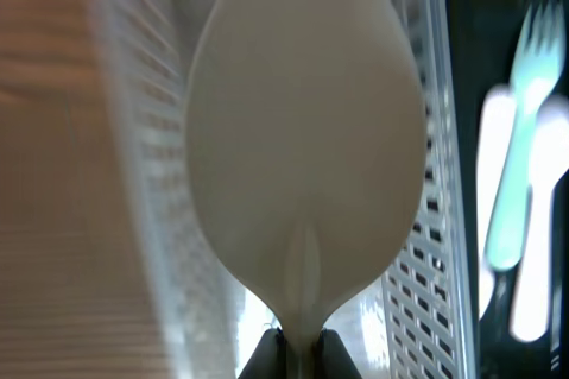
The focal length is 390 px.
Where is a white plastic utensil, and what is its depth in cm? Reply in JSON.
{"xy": [498, 112], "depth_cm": 24.3}
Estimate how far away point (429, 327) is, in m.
0.206
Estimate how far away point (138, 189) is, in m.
0.233
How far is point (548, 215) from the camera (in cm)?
25.5
